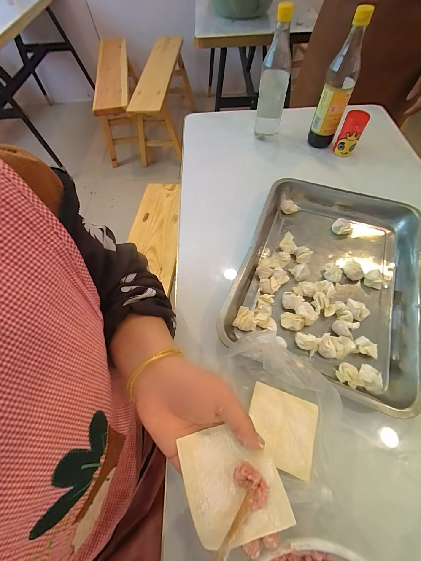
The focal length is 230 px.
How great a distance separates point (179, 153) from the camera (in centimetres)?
143.5

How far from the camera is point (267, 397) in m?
0.303

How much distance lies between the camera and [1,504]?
15.2 cm

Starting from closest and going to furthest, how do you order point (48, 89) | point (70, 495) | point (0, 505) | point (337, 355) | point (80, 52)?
1. point (0, 505)
2. point (70, 495)
3. point (337, 355)
4. point (80, 52)
5. point (48, 89)

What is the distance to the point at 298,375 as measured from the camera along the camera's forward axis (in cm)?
30.6

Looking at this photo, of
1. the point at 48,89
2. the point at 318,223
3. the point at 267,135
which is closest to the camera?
the point at 318,223

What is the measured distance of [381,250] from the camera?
1.428ft

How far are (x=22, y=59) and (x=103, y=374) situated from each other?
180.4 centimetres

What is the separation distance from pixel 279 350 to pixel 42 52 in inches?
79.37

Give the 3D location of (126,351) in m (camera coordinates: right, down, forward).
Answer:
(-0.091, 0.077, 0.260)

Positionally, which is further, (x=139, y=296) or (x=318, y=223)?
(x=318, y=223)

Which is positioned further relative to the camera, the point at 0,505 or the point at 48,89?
the point at 48,89

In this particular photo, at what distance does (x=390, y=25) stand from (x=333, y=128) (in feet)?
0.806

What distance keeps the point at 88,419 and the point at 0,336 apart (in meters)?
0.104

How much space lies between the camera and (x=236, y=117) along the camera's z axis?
0.648 meters

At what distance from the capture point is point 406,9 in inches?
18.43

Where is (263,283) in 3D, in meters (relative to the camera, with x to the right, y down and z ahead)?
(0.094, 0.005, 0.410)

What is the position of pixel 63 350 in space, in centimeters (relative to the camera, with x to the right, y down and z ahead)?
(-11.5, 5.5, 19.0)

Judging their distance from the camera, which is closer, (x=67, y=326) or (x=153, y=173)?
(x=67, y=326)

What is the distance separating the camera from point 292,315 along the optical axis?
372mm

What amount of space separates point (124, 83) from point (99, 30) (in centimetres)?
37.6

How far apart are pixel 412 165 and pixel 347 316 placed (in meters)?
0.403

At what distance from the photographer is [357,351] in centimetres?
34.3
